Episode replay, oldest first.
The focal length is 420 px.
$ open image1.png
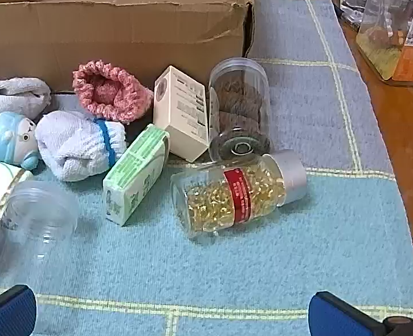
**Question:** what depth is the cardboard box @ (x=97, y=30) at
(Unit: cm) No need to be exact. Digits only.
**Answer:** 34

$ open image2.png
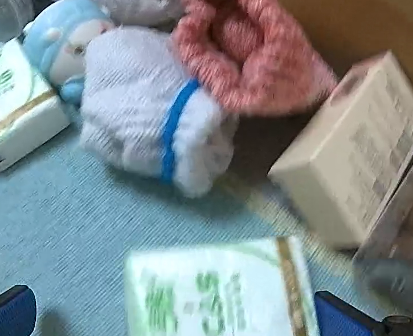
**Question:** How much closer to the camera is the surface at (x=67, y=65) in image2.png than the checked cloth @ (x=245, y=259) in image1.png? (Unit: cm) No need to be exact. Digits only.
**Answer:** 11

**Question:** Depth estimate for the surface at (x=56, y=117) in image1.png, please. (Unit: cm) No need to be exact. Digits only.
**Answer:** 31

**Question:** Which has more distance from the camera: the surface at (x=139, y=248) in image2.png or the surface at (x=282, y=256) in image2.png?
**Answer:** surface at (x=139, y=248) in image2.png

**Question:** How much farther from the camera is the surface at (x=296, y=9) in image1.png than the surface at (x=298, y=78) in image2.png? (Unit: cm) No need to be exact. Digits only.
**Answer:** 39

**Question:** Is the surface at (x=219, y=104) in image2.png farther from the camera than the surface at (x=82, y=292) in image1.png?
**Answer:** No

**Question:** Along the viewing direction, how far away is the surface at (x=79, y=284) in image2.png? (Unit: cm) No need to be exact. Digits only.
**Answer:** 16

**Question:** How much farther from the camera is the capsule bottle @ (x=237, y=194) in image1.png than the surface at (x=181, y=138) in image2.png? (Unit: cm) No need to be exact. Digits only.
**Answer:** 14

